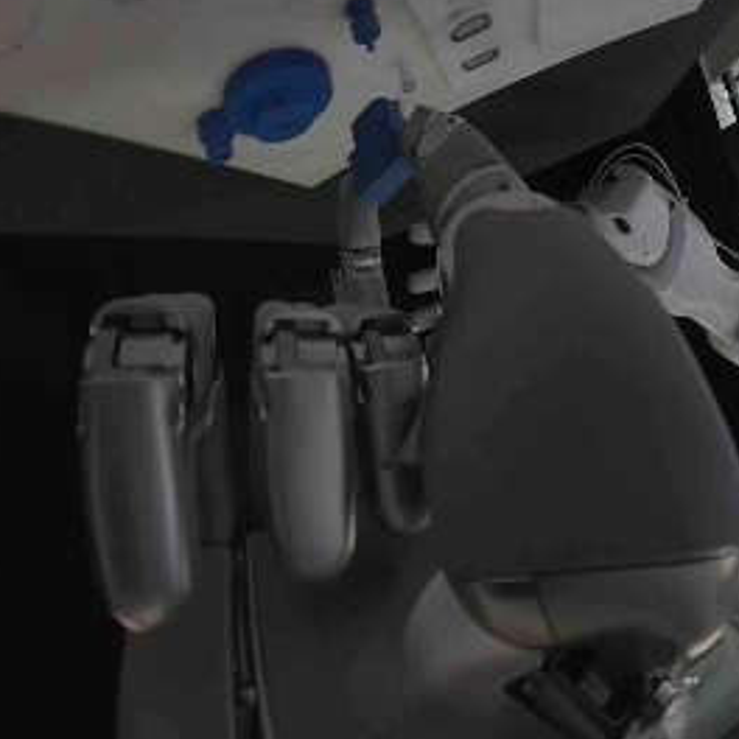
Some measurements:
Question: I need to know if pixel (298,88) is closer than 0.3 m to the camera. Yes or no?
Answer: yes

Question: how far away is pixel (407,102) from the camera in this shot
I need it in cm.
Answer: roughly 24.0 cm

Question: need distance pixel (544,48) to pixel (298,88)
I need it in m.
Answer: roughly 0.180 m

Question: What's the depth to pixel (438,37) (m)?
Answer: roughly 0.167 m

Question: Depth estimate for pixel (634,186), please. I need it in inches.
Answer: roughly 10.7 in

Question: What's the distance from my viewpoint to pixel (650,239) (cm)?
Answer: roughly 28.8 cm

